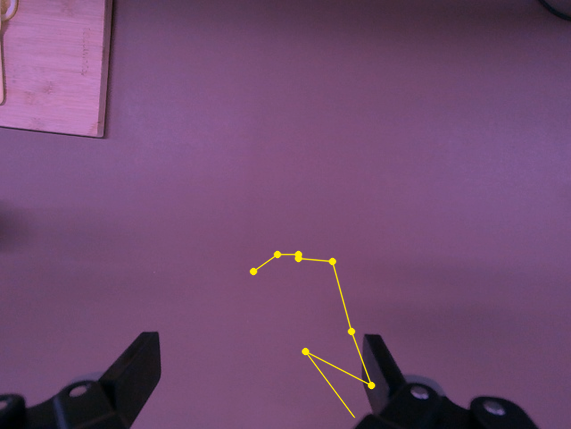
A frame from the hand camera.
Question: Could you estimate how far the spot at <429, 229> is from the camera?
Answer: Approx. 51.6 centimetres

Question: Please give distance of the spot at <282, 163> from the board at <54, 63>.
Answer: Approx. 37.1 centimetres

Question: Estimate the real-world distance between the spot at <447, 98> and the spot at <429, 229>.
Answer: Approx. 19.3 centimetres

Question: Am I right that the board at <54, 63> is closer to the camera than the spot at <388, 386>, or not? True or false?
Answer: False

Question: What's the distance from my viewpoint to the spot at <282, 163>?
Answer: Approx. 51.9 centimetres

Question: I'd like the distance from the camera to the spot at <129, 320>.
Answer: Approx. 55.4 centimetres

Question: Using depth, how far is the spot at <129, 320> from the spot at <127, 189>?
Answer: Approx. 21.1 centimetres

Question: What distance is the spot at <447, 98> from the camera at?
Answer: Approx. 49.9 centimetres

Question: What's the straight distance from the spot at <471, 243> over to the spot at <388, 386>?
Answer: Approx. 46.9 centimetres

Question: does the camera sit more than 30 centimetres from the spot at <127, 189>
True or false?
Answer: True

